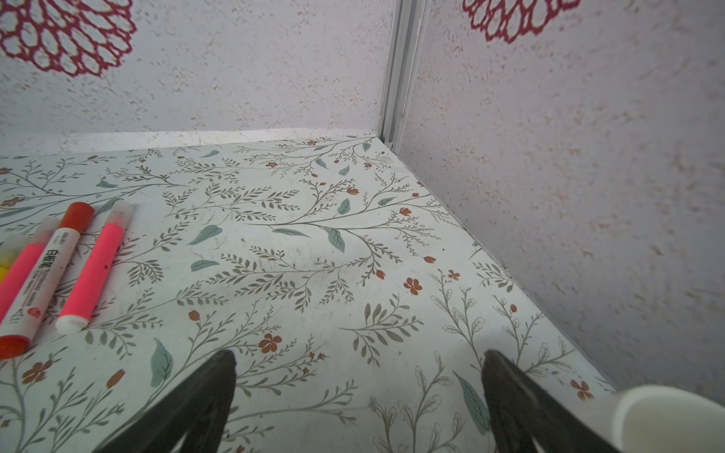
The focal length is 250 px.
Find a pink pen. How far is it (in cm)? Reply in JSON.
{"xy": [74, 318], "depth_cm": 17.1}
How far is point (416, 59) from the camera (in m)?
0.43
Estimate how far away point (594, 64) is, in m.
0.22
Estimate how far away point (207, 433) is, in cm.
7.9
